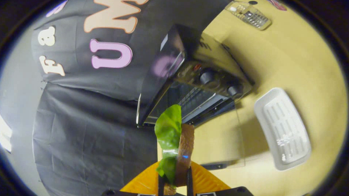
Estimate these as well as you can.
Prompt: Please determine how far apart the point at x=120, y=63 and the sandwich at x=181, y=154 are. Give it in mm.
Response: It's about 825 mm.

Prompt: Please determine how far apart the point at x=93, y=80 and the point at x=133, y=84 are. Give it in mm.
Response: It's about 376 mm.

Prompt: Please determine how far apart the point at x=83, y=138 and the point at x=145, y=145 are. Give it in mm.
Response: It's about 604 mm.

